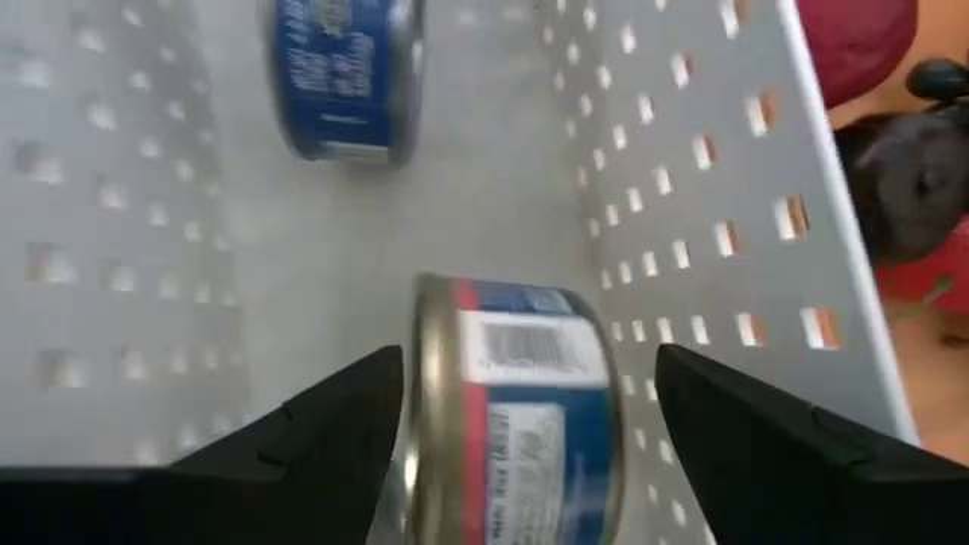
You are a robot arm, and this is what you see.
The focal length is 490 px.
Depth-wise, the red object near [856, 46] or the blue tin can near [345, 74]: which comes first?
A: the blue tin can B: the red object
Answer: A
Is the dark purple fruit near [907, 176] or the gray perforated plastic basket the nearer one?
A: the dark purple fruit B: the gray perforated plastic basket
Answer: B
